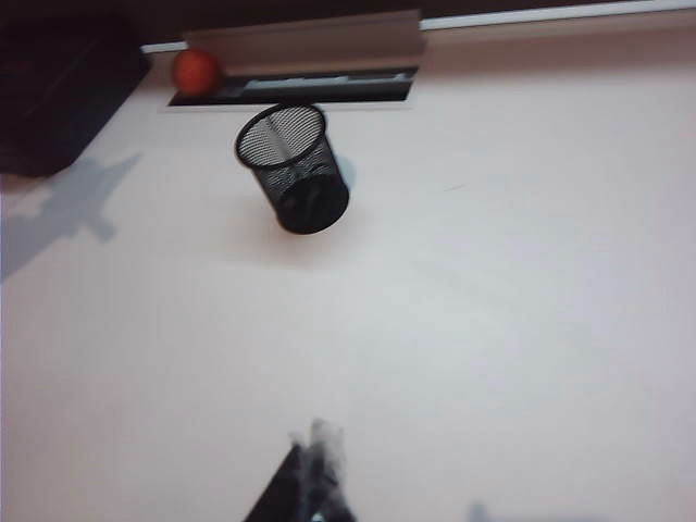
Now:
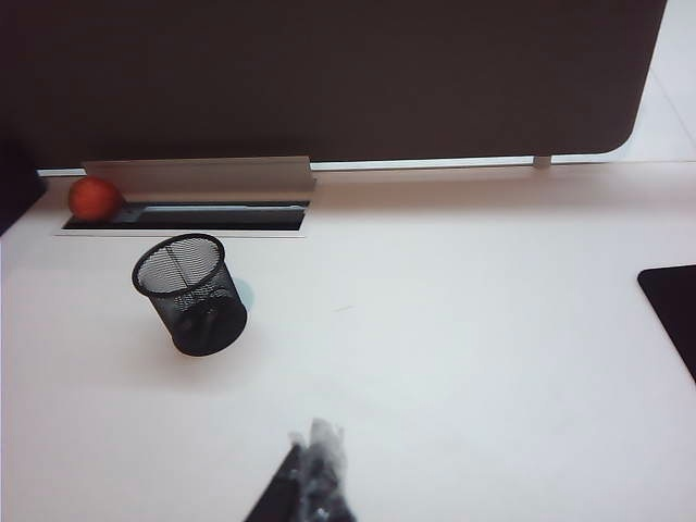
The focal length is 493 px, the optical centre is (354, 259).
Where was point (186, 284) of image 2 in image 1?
[287, 157]
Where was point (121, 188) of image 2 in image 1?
[222, 61]
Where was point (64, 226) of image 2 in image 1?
[170, 103]
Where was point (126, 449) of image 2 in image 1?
[237, 319]
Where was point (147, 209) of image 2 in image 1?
[249, 83]
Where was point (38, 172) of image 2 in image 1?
[142, 49]
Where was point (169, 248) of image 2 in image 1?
[269, 119]
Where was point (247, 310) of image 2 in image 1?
[349, 189]
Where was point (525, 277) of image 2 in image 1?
[685, 152]
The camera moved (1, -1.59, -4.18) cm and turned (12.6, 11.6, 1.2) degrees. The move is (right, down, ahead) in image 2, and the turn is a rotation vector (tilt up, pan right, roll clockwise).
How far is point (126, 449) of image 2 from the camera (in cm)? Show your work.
In image 1: (237, 319)
Lens distortion: small
With the camera's turn undone = (237, 319) rotated by (-12.6, -11.6, -1.2) degrees = (117, 448)
Disparity in x = 117 - 126 = -9 px, too small to triangulate
Estimated depth ≈ 45.8 cm
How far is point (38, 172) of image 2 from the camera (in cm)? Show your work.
In image 1: (142, 49)
Lens distortion: small
With the camera's turn undone = (142, 49) rotated by (-12.6, -11.6, -1.2) degrees = (27, 158)
Disparity in y = 158 - 172 = -14 px
Pixels from centre = 158 - 259 = -101 px
Depth = (focal length * move down - pixels from centre * move ahead) / disparity = (493 * (-1.59) - (-101) * (-4.18)) / (-14) = (-783.87 - 422.18) / (-14) = -1206.05 / (-14) = 86.1 cm
